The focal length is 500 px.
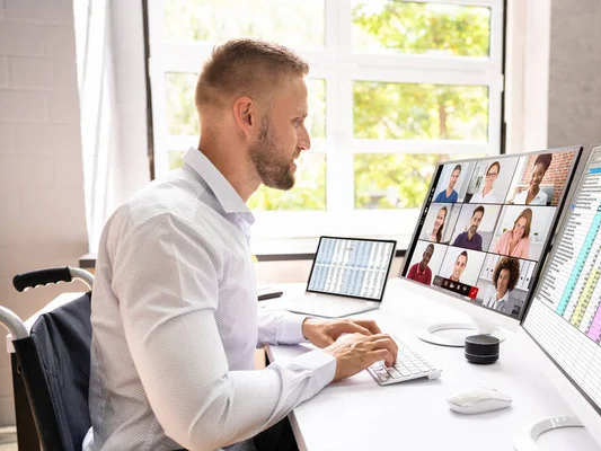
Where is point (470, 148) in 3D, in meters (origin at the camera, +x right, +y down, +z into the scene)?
(0.89, -0.40, 2.59)

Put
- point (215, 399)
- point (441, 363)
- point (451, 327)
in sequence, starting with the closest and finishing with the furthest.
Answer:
1. point (215, 399)
2. point (441, 363)
3. point (451, 327)

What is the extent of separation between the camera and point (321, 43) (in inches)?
96.3

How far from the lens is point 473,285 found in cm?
105

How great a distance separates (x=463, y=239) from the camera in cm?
112

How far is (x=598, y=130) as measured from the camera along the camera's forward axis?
2305mm

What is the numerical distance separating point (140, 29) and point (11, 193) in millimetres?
922

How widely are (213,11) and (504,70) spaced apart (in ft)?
4.89

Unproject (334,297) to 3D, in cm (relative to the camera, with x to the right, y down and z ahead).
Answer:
(10, 22, 152)

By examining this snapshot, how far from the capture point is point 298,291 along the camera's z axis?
166cm

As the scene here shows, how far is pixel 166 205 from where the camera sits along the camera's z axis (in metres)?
0.80

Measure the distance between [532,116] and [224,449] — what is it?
2154 millimetres

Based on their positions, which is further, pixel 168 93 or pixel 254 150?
pixel 168 93

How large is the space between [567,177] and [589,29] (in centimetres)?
177

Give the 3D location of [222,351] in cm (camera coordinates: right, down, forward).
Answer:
(-11, 19, 73)

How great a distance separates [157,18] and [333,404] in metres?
2.05

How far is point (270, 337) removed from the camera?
1.14 m

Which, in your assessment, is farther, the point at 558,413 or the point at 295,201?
the point at 295,201

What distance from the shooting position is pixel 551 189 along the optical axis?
932 mm

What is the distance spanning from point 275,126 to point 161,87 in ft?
4.81

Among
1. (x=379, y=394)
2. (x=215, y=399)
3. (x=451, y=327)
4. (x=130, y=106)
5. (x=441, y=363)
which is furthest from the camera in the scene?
(x=130, y=106)

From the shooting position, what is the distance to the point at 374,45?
249 centimetres

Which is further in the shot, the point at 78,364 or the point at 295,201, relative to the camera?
the point at 295,201
